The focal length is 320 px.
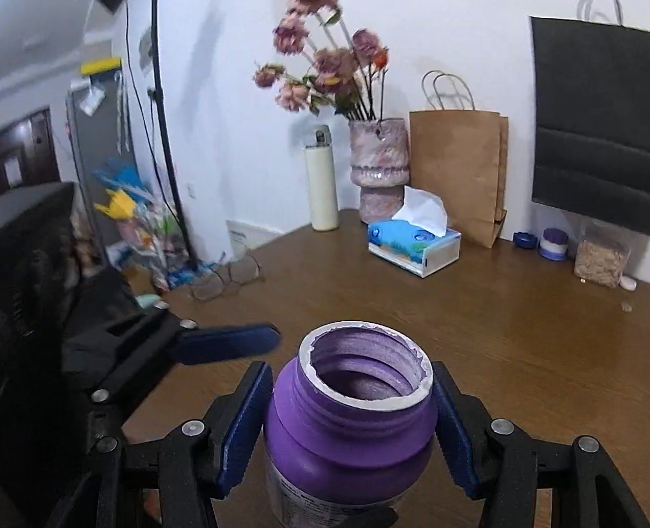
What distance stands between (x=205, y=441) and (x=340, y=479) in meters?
0.039

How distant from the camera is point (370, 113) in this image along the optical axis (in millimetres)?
575

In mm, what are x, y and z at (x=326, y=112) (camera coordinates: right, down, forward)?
(-3, -409, 783)

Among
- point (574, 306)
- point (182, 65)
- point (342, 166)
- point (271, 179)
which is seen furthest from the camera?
point (182, 65)

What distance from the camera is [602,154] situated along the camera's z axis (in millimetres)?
301

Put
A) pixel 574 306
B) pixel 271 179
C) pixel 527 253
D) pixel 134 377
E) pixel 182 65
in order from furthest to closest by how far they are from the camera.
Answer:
pixel 182 65
pixel 271 179
pixel 527 253
pixel 574 306
pixel 134 377

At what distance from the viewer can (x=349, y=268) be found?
52.8 centimetres

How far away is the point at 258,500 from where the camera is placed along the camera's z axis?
196 mm

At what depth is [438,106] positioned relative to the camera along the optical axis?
575 millimetres

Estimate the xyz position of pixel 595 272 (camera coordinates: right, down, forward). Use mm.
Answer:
(456, 6, 388)

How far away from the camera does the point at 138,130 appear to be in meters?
1.958

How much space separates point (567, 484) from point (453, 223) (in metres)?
0.594

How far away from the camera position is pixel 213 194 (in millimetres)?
1431

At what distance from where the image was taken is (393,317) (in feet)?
1.297

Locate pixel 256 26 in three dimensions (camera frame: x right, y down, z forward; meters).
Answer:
(-0.240, -0.792, 0.810)

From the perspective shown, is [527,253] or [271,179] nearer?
[527,253]

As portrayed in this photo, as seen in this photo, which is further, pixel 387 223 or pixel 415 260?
pixel 387 223

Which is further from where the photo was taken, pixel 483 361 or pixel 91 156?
pixel 91 156

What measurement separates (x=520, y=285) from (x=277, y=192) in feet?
2.802

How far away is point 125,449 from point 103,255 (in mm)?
2776

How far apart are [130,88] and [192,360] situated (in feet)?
8.783

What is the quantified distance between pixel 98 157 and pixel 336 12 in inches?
96.66

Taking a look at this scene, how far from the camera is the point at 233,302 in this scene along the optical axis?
47.2 centimetres
